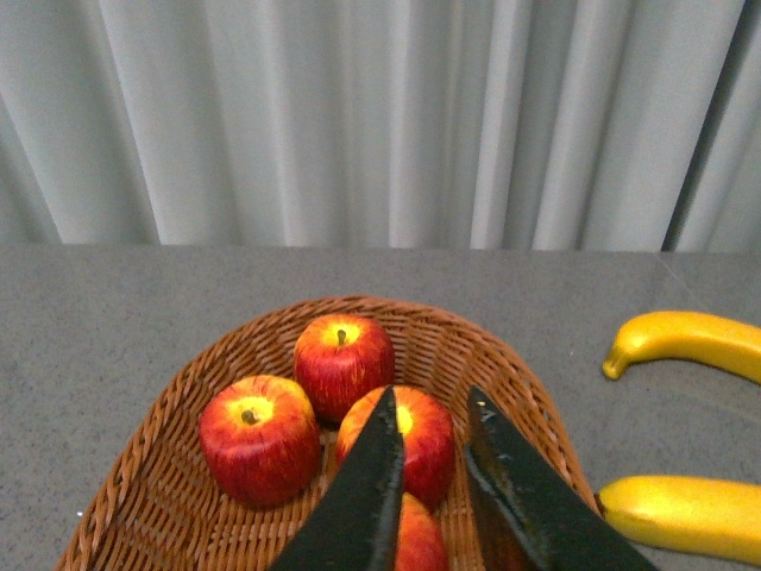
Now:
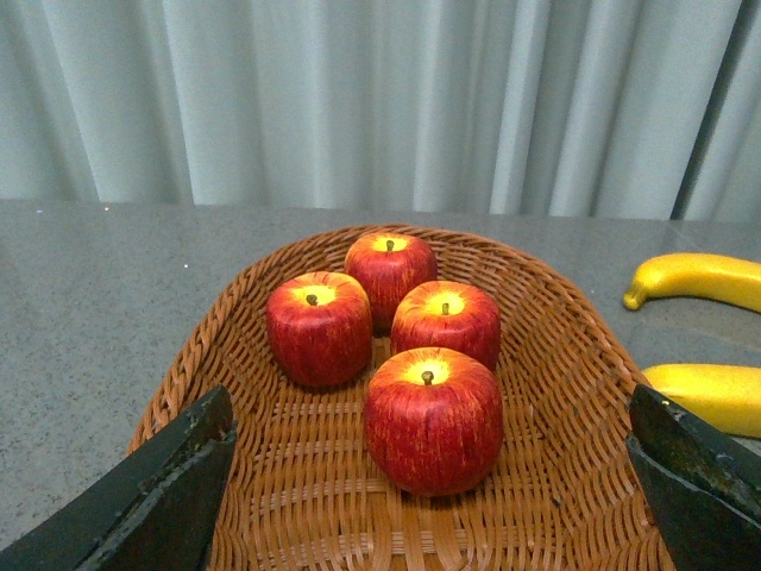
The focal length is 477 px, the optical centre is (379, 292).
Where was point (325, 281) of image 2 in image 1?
[264, 390]
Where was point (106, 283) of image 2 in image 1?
[55, 354]
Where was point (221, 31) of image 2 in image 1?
[176, 67]
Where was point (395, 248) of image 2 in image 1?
[346, 339]
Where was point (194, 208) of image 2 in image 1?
[158, 250]
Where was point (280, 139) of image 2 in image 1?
[246, 176]
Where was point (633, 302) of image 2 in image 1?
[612, 372]
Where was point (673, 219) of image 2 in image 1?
[664, 250]
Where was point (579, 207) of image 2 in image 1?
[566, 235]
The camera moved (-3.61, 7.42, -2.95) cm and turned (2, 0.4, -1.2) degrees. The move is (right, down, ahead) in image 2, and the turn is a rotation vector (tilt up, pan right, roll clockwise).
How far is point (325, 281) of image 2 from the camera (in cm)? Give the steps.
In image 1: (264, 390)
Lens distortion: small
Corrected for the turn = (264, 390) rotated by (-2, -0.4, 1.2) degrees = (257, 405)
Shift in y = 405 − 281 = 124 px
Pixels from centre = 405 − 292 = 113 px
Depth = (focal length × move down − pixels from centre × move ahead) / shift = (477 × 7.42 − 113 × (-2.95)) / 124 = (3539.34 − (-333.35)) / 124 = 3872.69 / 124 = 31.2 cm
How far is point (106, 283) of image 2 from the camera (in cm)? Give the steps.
In image 1: (55, 354)
Lens distortion: small
Corrected for the turn = (55, 354) rotated by (-2, -0.4, 1.2) degrees = (47, 364)
Shift in y = 364 − 283 = 81 px
Pixels from centre = 364 − 292 = 72 px
Depth = (focal length × move down − pixels from centre × move ahead) / shift = (477 × 7.42 − 72 × (-2.95)) / 81 = (3539.34 − (-212.4)) / 81 = 3751.74 / 81 = 46.3 cm
